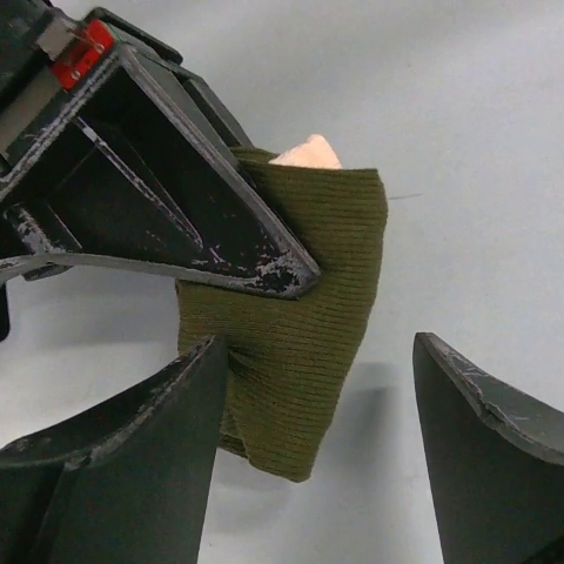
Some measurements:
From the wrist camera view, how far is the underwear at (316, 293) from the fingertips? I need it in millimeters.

17 mm

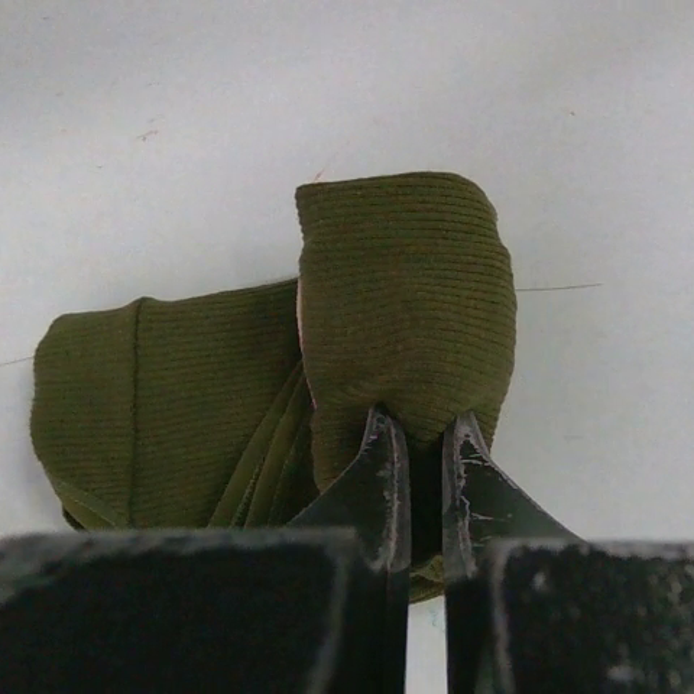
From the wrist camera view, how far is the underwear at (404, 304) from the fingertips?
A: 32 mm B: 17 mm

A

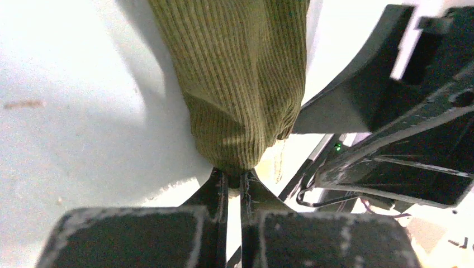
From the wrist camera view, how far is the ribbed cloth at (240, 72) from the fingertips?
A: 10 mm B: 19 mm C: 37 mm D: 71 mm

D

